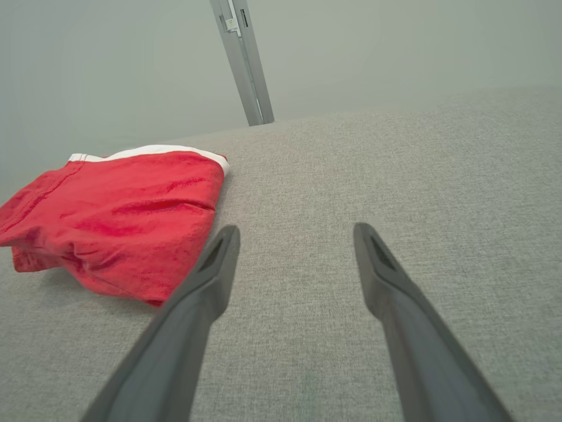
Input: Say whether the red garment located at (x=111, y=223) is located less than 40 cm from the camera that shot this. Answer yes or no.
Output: yes
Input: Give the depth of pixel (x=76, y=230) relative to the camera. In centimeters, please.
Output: 20.7 cm
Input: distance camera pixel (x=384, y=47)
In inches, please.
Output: 25.3 in
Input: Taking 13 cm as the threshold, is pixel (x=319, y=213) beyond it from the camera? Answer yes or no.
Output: yes
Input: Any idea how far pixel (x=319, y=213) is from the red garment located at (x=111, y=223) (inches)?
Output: 6.3 in
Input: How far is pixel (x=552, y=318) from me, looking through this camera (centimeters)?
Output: 14.7 cm
